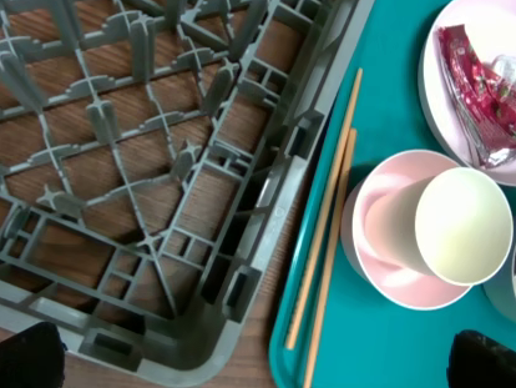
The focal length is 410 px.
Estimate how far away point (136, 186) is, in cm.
27.3
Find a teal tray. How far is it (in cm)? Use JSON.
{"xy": [379, 386], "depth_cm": 33.4}
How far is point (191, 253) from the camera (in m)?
0.30
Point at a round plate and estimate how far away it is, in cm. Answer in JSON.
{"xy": [512, 28], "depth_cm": 38.6}
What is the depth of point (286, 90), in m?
0.31
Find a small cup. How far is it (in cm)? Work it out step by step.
Pixel: (438, 225)
Edge pixels: (424, 273), (459, 168)
Size in the image = sqrt((459 - 424)^2 + (273 - 168)^2) = 111 px
Physical size ≈ 7.2 cm
Distance = focal length * physical size / size in the image = 410 * 7.2 / 111 = 26.6 cm
